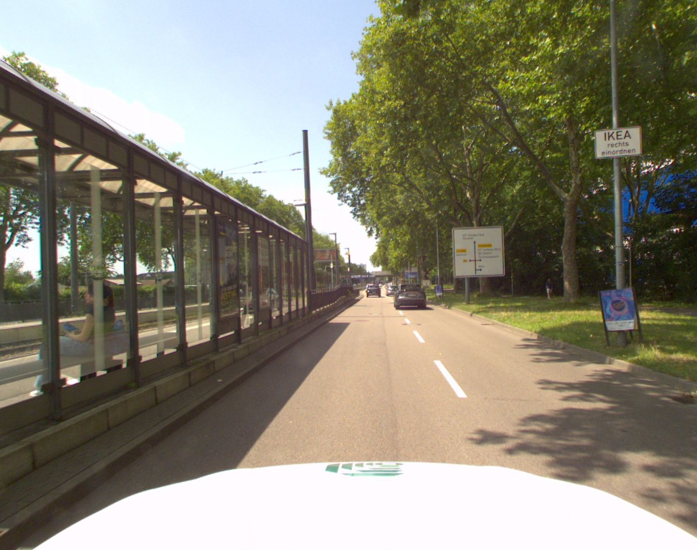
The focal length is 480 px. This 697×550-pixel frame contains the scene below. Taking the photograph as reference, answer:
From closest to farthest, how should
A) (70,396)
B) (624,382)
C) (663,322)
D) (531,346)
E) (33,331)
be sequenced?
1. (70,396)
2. (624,382)
3. (531,346)
4. (663,322)
5. (33,331)

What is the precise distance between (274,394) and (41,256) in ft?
11.5

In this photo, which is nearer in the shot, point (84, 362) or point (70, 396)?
point (70, 396)

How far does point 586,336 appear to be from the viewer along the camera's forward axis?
36.5 feet

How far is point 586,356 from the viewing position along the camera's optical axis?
964 cm

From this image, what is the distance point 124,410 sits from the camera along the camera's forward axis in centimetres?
496

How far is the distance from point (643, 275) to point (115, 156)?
38.1 meters

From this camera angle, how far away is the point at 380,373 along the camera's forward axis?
8.11 meters

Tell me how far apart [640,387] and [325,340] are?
7.77m

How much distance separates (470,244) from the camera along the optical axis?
1219 inches

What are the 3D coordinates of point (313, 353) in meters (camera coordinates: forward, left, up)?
(10.49, 0.75, -1.70)

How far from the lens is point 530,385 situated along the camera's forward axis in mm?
7036

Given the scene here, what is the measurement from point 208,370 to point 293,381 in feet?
4.26

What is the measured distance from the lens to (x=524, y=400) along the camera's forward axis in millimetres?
6089

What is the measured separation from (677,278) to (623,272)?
3.39m

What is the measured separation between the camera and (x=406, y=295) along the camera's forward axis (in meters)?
27.9

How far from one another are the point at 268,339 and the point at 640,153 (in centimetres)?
903

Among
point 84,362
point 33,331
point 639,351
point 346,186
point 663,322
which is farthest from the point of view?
point 346,186

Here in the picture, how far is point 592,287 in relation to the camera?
49.7 meters

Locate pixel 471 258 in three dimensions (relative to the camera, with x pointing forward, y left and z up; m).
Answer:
(30.94, -8.01, 1.07)

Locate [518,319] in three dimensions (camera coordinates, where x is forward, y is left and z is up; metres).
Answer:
(16.86, -6.06, -1.56)

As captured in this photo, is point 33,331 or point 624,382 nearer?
point 624,382

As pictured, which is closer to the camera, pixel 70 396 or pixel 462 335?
pixel 70 396
